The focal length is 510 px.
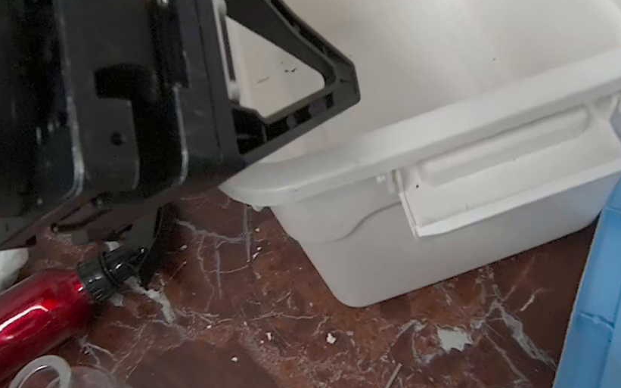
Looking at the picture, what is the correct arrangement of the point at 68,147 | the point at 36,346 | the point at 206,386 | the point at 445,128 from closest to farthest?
the point at 68,147 → the point at 445,128 → the point at 206,386 → the point at 36,346

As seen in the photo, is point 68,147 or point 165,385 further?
point 165,385

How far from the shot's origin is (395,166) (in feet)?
0.630

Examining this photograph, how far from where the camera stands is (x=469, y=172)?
21.3 cm

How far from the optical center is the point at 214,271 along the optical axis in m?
0.385

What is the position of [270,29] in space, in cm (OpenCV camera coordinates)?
(-1.2, -4.7, 15.8)

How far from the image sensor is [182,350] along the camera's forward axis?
35.7cm

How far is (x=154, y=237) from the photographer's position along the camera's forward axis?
374 mm

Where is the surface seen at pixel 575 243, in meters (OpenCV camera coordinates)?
(0.177, 0.031, 0.325)

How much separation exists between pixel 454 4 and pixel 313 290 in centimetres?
28.5

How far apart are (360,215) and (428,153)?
0.050 meters

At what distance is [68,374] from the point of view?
0.906ft

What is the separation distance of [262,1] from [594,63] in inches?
5.10

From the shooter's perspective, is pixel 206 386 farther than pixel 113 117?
Yes

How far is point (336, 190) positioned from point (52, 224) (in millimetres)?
103

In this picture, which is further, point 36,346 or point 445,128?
point 36,346

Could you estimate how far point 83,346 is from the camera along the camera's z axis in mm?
378

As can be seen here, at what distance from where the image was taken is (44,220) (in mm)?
137

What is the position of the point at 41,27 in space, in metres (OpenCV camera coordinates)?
(-0.064, -0.038, 0.129)

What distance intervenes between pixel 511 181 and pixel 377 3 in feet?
1.016

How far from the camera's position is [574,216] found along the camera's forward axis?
0.983 ft

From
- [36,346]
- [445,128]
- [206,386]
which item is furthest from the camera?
[36,346]

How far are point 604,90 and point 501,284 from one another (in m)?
0.165
